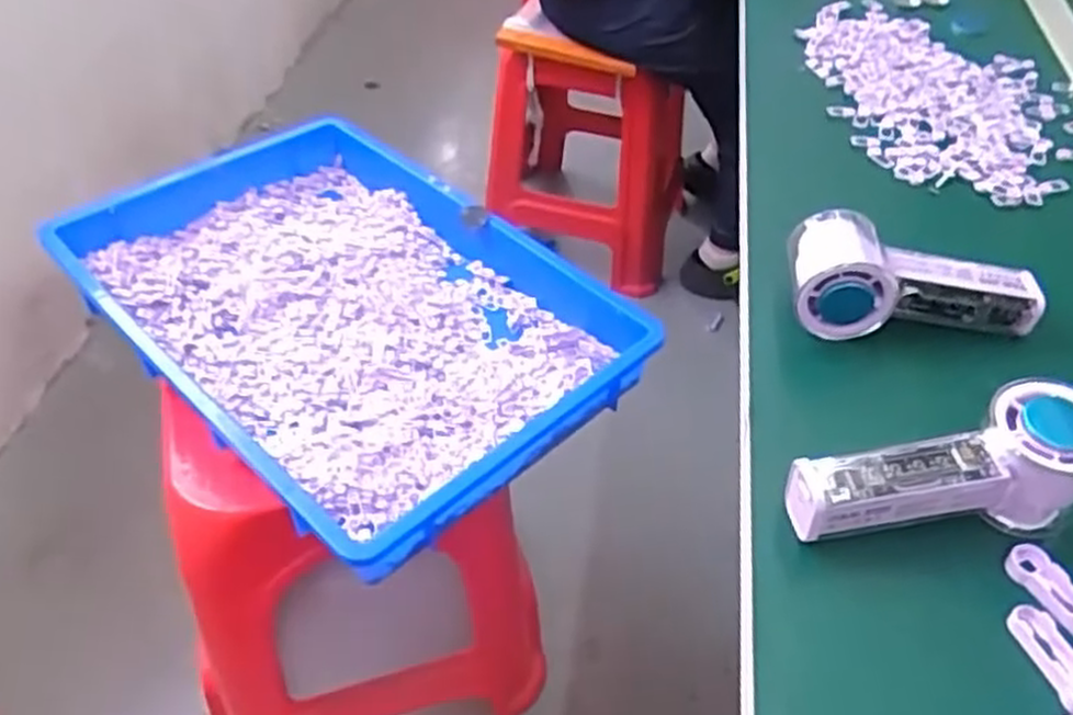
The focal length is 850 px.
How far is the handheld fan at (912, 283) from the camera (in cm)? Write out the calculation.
Opposite edges: (792, 296), (1041, 289)
Physical size ~ 15.6 cm
Size in the image = sqrt((1041 - 792)**2 + (296 - 289)**2) = 249 px
Distance = focal length * physical size / size in the image = 850 * 15.6 / 249 = 53.3 cm
